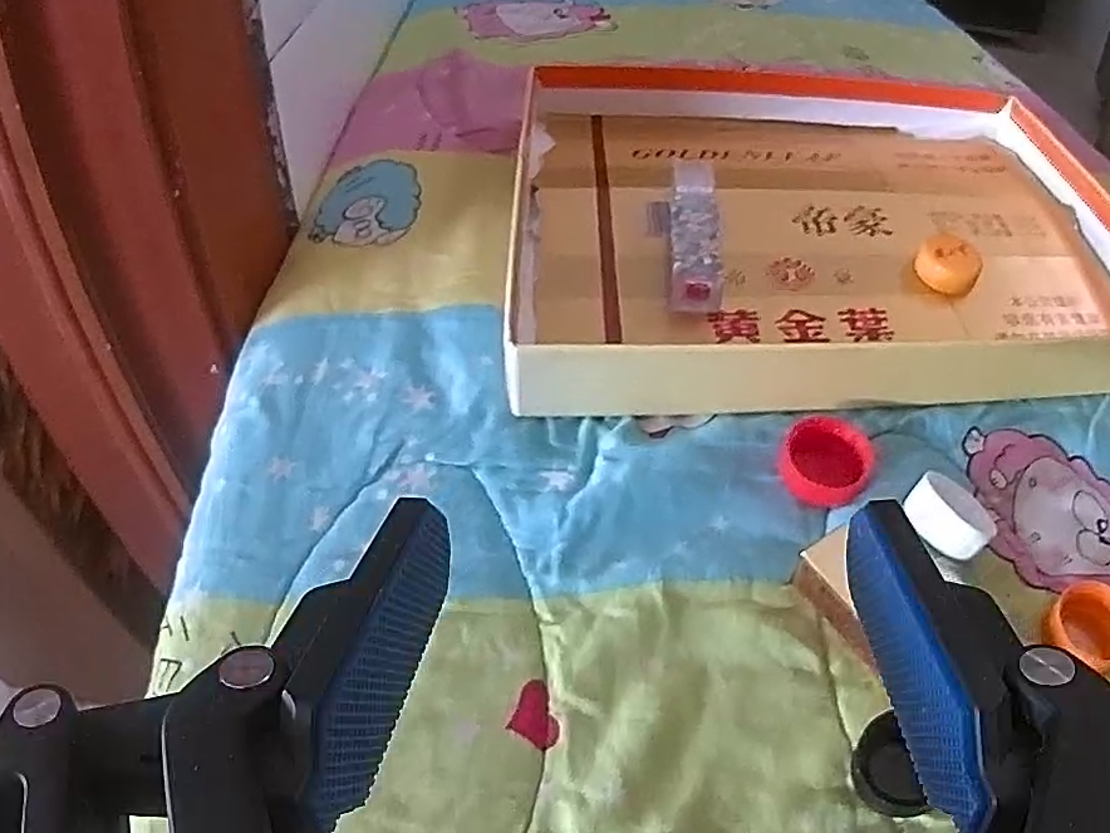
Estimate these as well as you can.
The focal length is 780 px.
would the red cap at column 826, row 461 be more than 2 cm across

Yes.

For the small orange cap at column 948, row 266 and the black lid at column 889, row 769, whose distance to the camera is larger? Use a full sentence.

Ranking the small orange cap at column 948, row 266 and the black lid at column 889, row 769 by depth, the farther comes out as the small orange cap.

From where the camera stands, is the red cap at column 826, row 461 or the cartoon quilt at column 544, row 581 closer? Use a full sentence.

Between the red cap at column 826, row 461 and the cartoon quilt at column 544, row 581, the one more in the foreground is the cartoon quilt.

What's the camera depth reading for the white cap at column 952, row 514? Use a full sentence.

The z-distance from the camera to the white cap at column 952, row 514 is 21.7 cm.

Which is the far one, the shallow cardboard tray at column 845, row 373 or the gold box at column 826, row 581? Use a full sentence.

Given the shallow cardboard tray at column 845, row 373 and the gold box at column 826, row 581, the farther one from the lens is the shallow cardboard tray.

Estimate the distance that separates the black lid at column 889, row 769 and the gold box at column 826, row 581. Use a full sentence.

The direct distance between the black lid at column 889, row 769 and the gold box at column 826, row 581 works out to 5.7 cm.

